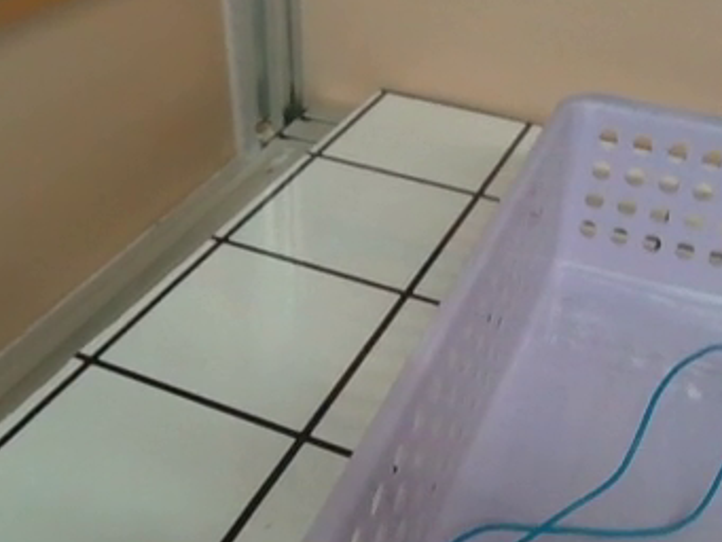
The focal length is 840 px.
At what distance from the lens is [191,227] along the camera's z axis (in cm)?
46.9

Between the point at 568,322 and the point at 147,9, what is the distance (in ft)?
0.93

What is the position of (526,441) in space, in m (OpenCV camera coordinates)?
(0.062, 0.064, 0.307)

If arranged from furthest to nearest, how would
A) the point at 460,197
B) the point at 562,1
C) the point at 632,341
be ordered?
the point at 562,1 → the point at 460,197 → the point at 632,341

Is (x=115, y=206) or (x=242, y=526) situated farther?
(x=115, y=206)

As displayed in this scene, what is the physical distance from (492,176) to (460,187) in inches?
0.89

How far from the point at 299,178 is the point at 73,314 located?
140mm

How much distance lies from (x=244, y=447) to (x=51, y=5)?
23.6cm

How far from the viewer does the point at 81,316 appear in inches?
16.24

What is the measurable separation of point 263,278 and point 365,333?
0.06 m

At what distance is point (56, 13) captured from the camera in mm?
412

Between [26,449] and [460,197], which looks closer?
[26,449]

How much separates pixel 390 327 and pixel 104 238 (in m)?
0.19

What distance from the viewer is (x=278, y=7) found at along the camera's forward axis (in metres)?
0.55

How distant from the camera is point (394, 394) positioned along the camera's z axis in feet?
0.71

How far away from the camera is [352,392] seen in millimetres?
333

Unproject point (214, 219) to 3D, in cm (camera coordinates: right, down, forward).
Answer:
(-7.9, -2.7, 46.6)

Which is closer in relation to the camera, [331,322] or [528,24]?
[331,322]

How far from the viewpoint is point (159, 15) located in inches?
19.02

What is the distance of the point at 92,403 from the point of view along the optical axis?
1.069ft

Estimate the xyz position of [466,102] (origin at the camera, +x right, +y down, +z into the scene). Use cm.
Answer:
(6.9, -10.7, 55.0)

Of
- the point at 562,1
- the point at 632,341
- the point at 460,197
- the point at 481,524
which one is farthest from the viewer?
the point at 562,1

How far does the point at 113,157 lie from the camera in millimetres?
467
